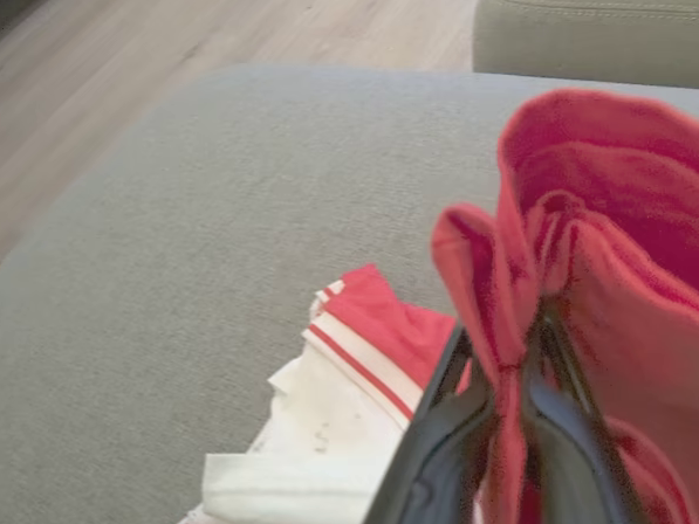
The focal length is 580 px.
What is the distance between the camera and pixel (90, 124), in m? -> 1.723 m
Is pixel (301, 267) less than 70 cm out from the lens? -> yes
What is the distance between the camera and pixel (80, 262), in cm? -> 42.4 cm
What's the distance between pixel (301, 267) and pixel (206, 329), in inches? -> 2.3 in
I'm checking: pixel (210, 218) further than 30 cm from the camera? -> yes
